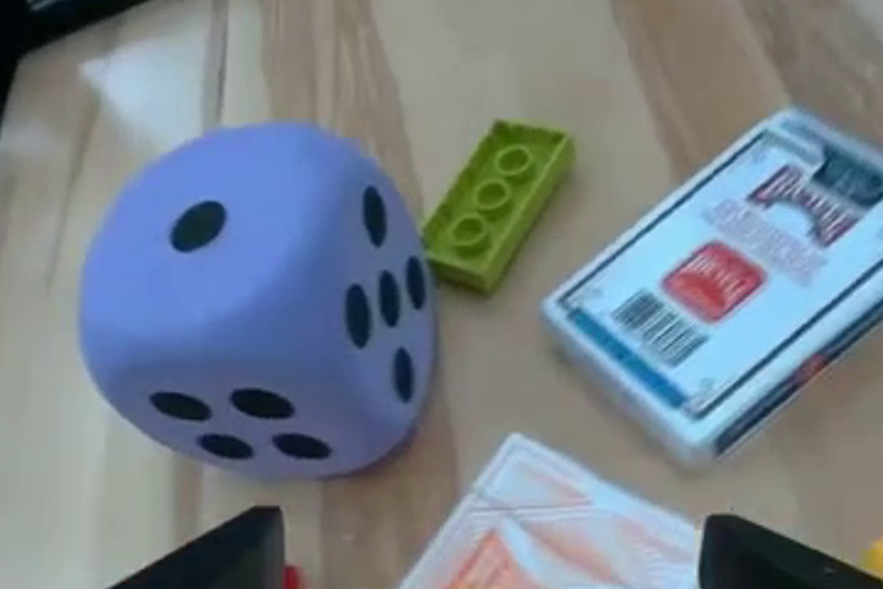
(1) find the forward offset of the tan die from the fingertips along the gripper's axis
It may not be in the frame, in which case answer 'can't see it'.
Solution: can't see it
(2) Point to the small green brick, then give the depth in mm. It may not be in the frame, in which case answer 'can't see it'.
Solution: column 496, row 202, 277 mm
(3) Where in the image do you see the purple die, and how far from the camera (in mm)? It may not be in the frame, in which case answer 'can't see it'.
Solution: column 261, row 300, 194 mm
